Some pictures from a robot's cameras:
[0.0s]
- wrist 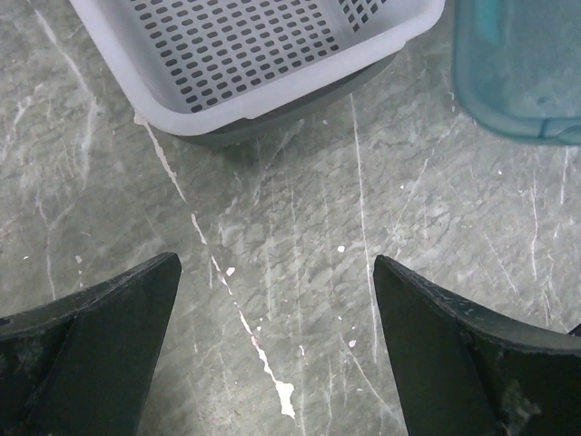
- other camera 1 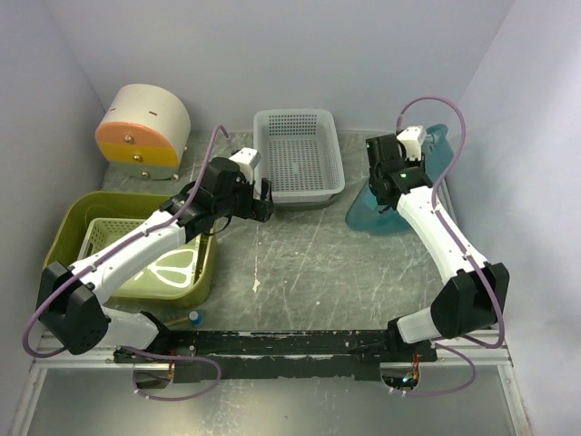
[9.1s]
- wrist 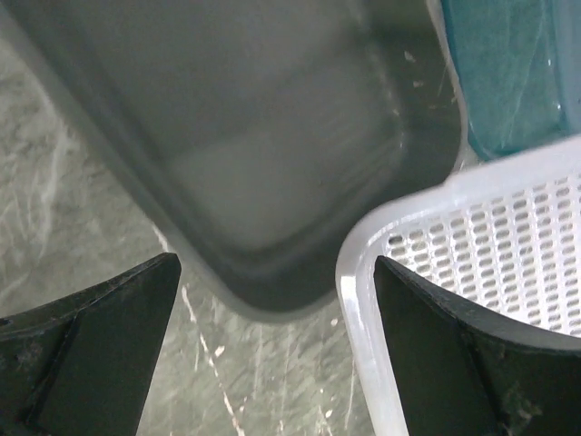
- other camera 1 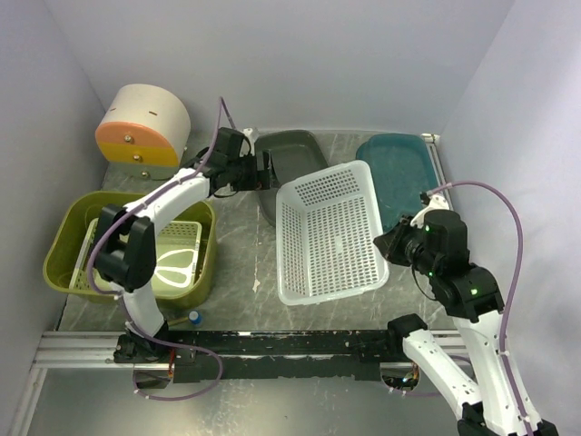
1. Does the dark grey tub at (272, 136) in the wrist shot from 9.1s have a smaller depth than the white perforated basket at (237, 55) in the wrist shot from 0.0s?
yes
